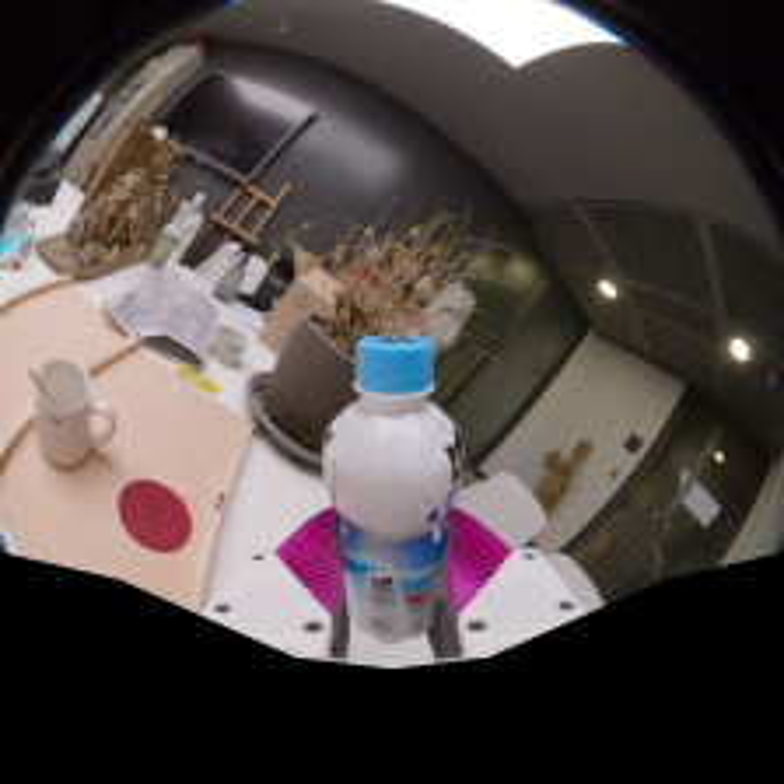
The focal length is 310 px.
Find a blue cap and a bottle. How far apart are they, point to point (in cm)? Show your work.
Blue cap: pixel (397, 362), depth ≈ 9.5 cm
Bottle: pixel (393, 491), depth ≈ 9.4 cm
Difference in the image plane ≈ 4.1 cm
Depth difference = 9.5 − 9.4 = 0.1 cm
Total distance = √(difference in the image plane² + depth difference²) = √(4.1² + 0.1²) = 4.1 cm
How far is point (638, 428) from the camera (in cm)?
258.4
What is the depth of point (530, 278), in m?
3.056
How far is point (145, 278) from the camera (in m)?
0.552
